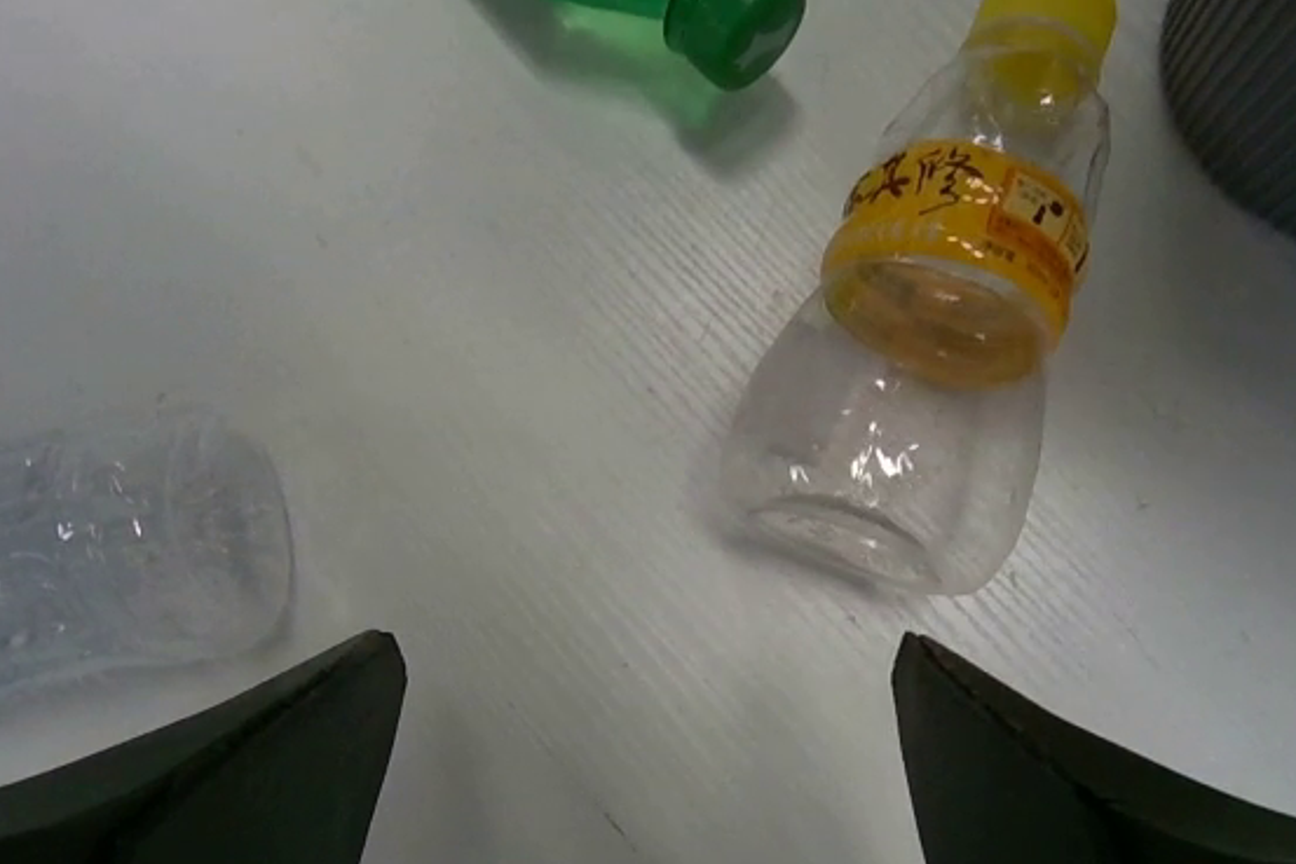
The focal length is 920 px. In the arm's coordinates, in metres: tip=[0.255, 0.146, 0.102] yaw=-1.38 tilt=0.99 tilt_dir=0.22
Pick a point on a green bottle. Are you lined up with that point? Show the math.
Green bottle: pixel (734, 26)
Going straight down, the gripper lands at: (680, 655)
Gap right in the picture ≈ 0.014 m
Gap up in the picture ≈ 0.145 m
Picture right, in the arm's axes = (cos(yaw), sin(yaw)) = (cos(-1.38), sin(-1.38)) = (0.190, -0.982)
Picture up, in the arm's axes = (-sin(yaw), cos(yaw)) = (0.982, 0.190)
Move = gap right · picture right + gap up · picture up = 0.014 · (0.190, -0.982) + 0.145 · (0.982, 0.190) = (0.145, 0.014) m
Goal = tip + move = (0.255, 0.146) + (0.145, 0.014) = (0.400, 0.160) m
Length of the move = √(0.145² + 0.014²) = 0.146 m
Lined up (within 0.02 m)? 0.146 ≥ 0.02, so no
